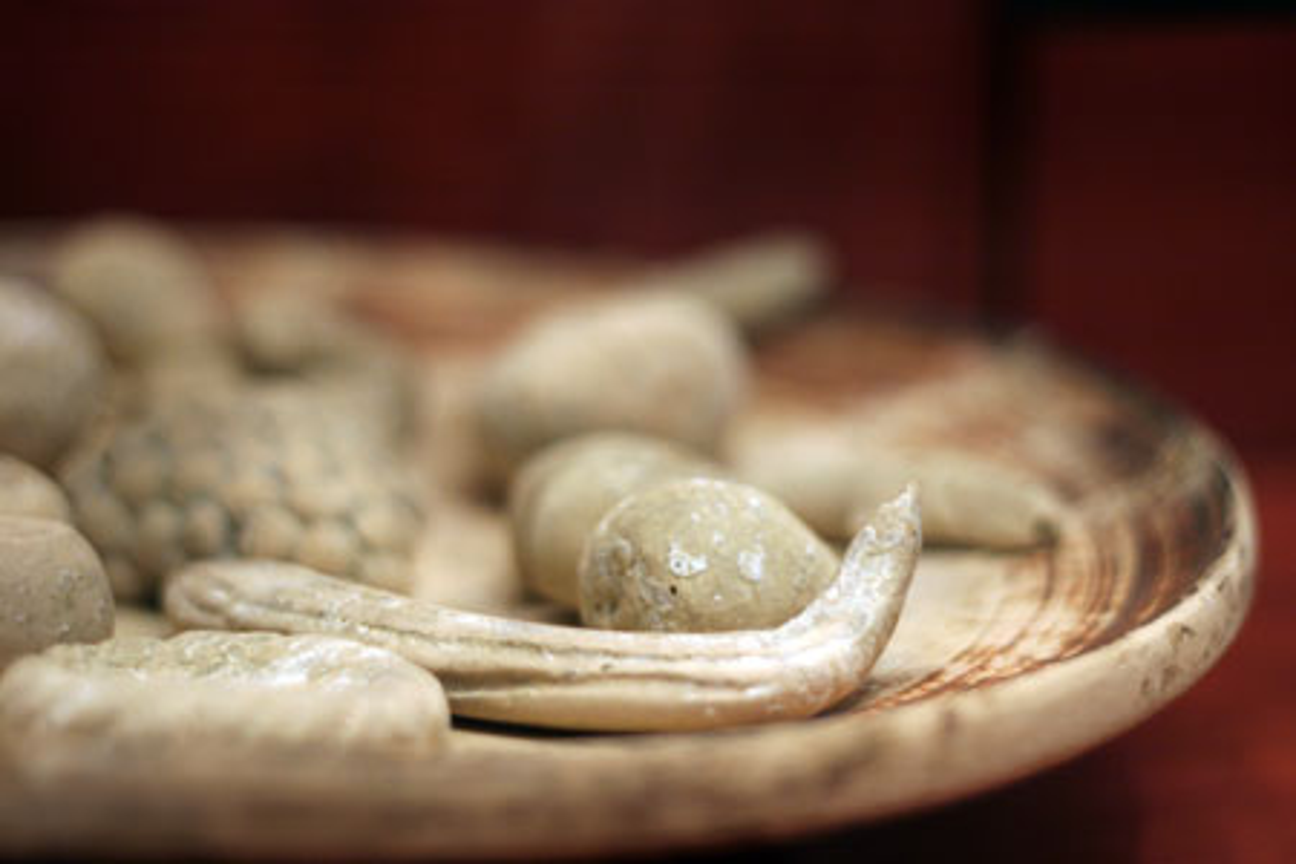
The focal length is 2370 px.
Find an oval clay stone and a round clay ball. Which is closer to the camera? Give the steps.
Oval clay stone: at (701, 560), depth ≈ 36.2 cm
Round clay ball: at (614, 375), depth ≈ 47.7 cm
Depths: 36.2 < 47.7
Answer: oval clay stone
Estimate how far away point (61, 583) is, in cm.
35.7
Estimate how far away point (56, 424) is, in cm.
42.6
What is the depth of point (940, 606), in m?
0.398
